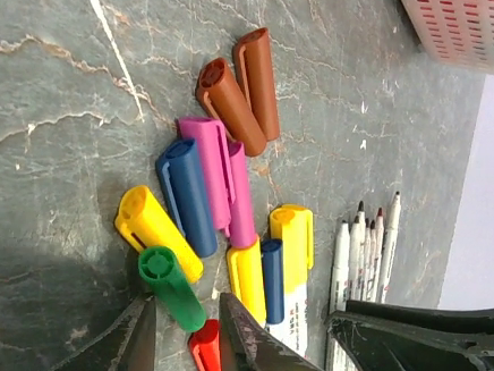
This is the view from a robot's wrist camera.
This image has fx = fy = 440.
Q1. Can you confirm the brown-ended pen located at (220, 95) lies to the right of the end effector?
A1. yep

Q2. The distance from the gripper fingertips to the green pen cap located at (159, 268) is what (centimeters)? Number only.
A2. 1.9

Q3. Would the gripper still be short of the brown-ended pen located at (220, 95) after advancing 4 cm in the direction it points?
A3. yep

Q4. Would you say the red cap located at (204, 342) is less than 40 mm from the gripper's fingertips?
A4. yep

